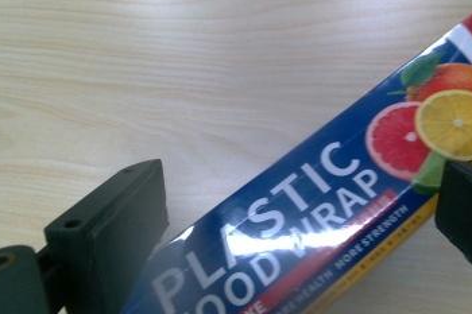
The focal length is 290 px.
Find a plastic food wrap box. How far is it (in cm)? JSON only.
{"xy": [273, 255], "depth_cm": 9.8}
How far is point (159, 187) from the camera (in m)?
0.091
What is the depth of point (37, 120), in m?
0.194
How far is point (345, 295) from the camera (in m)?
0.141
